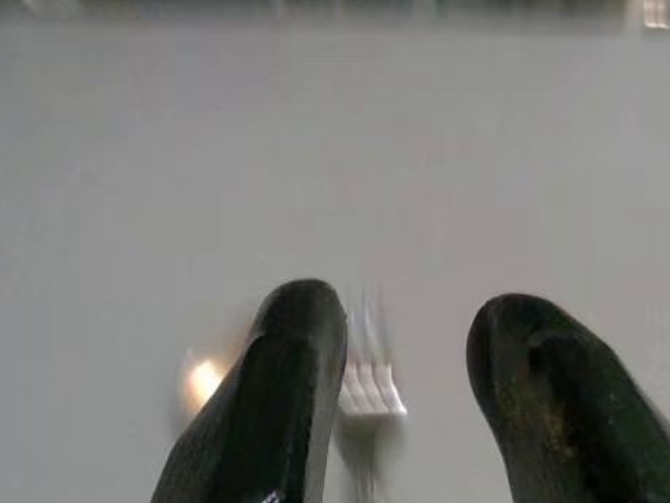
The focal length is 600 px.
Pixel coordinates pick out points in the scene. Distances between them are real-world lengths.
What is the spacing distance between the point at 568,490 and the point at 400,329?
0.161 metres

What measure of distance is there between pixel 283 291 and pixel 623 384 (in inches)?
1.93

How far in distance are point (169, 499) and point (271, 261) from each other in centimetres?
20.1

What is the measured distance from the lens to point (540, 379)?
73 mm

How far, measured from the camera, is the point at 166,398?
0.202m

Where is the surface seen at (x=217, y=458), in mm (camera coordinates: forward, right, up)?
(60, -12, -21)

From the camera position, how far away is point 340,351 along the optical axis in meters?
0.090

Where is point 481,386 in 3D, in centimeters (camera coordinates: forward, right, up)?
(9.3, 2.3, -2.2)

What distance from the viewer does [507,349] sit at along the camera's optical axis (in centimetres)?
8.3

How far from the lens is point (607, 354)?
0.245ft

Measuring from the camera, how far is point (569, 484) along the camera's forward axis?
6.3cm

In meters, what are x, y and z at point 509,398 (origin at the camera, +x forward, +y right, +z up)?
(0.082, 0.024, -0.021)

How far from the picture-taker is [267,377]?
0.224 ft

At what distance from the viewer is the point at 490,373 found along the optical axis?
0.090 m

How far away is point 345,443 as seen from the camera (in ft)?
0.615

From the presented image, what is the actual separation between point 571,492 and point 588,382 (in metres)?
0.013
